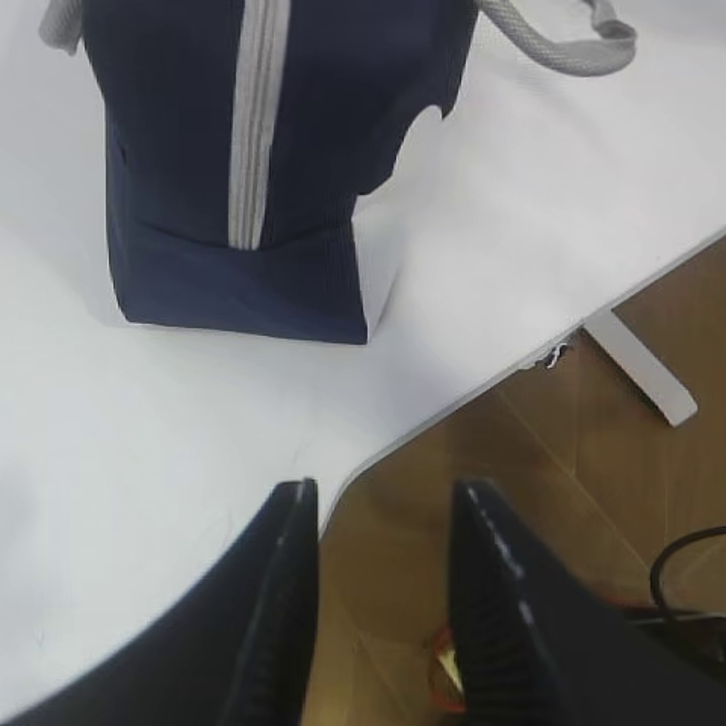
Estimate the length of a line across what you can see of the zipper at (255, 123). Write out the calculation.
Actual span ≈ 1.4 cm
Endpoints: (233, 121), (273, 125)
Span in the image = √((273 − 233)² + (125 − 121)²) = 40 px
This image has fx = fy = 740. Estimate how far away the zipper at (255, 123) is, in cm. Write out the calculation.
Depth = focal length × actual span / span in the image = 740 × 1.4 / 40 = 25.9 cm
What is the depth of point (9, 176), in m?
0.464
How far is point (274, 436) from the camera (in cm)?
39.3
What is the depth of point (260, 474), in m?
0.383
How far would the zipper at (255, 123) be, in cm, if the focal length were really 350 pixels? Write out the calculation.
Depth = focal length × actual span / span in the image = 350 × 1.4 / 40 = 12.2 cm
